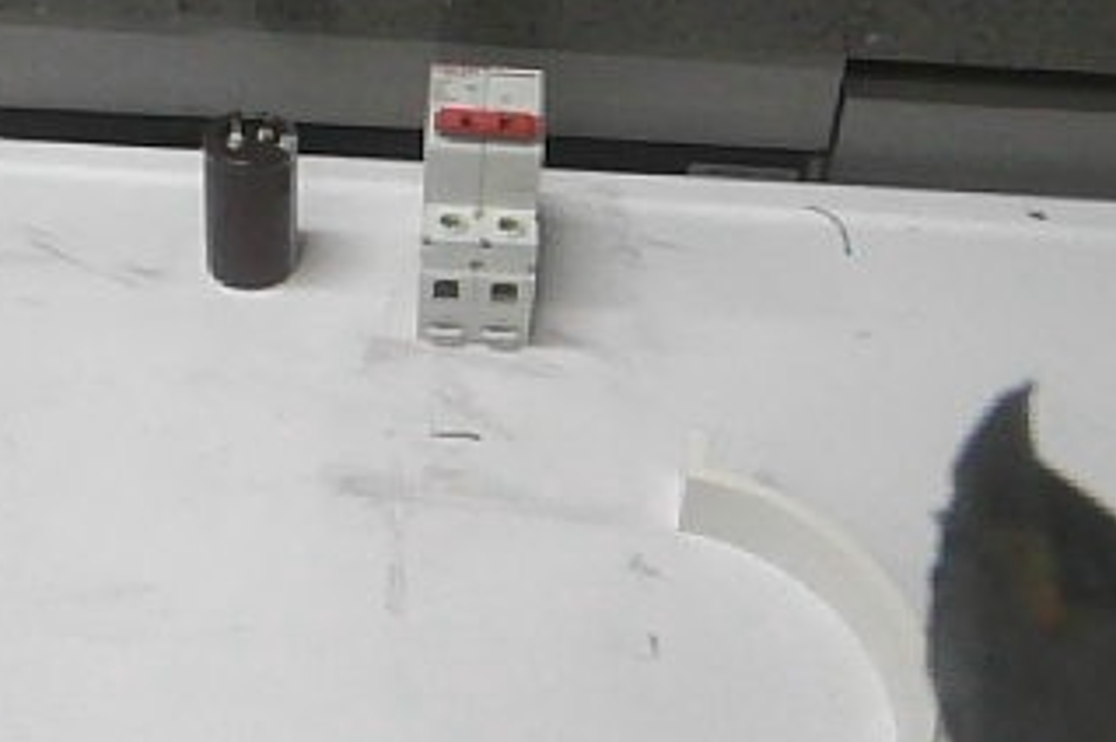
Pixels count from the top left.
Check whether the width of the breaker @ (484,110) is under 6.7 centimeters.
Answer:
yes
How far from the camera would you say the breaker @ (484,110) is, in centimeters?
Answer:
about 51.4 centimeters
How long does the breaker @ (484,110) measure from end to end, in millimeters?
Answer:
about 83 millimeters
